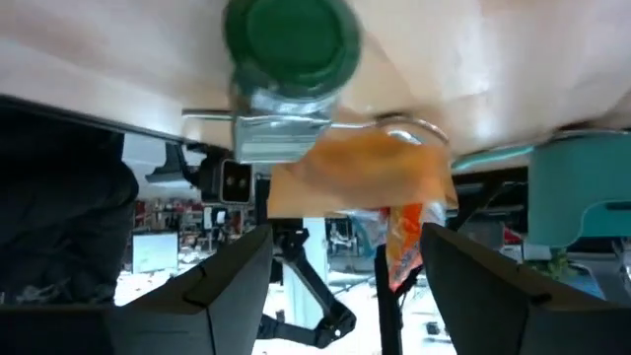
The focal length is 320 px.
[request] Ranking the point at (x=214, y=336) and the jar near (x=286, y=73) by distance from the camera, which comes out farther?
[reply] The jar near (x=286, y=73) is further.
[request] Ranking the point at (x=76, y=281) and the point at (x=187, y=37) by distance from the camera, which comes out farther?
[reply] The point at (x=76, y=281) is further.
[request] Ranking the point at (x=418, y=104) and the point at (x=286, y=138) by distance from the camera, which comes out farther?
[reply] The point at (x=418, y=104) is further.
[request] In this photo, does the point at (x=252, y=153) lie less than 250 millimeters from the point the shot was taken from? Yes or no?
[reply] yes
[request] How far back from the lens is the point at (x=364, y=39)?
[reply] It's about 149 millimeters away.
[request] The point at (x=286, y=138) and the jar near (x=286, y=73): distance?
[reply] I get 50 millimeters.
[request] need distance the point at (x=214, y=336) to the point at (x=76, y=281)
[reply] The distance is about 780 millimeters.
